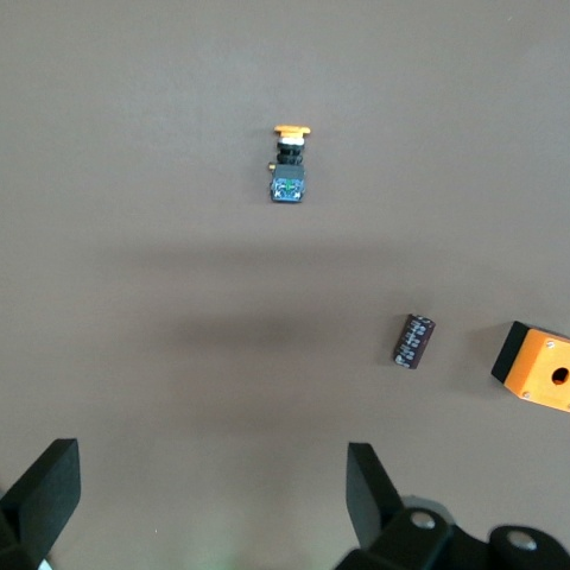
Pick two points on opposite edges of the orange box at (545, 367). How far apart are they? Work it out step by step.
Physical span ≈ 8.2 cm
Edge pixels: (532, 402), (558, 336)
Span in the image = √((558 - 532)² + (402 - 336)²) = 71 px
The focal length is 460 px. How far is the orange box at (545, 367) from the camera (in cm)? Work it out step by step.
Depth = focal length · physical span / span in the image = 460 · 8.2 / 71 = 53.1 cm
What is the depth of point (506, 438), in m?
0.614
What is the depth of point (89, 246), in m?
0.541
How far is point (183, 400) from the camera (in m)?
0.594
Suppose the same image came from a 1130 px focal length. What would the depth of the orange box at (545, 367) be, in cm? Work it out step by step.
Depth = focal length · physical span / span in the image = 1130 · 8.2 / 71 = 130.5 cm
